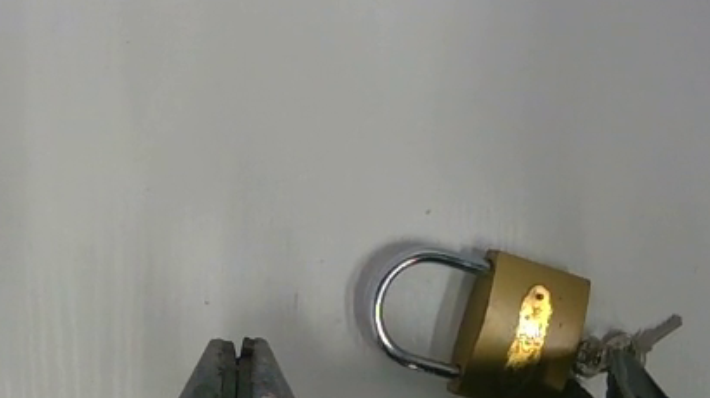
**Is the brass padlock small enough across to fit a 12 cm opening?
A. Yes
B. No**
A

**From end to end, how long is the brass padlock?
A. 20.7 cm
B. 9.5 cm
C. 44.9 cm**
B

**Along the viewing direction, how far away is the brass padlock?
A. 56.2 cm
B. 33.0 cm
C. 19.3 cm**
B

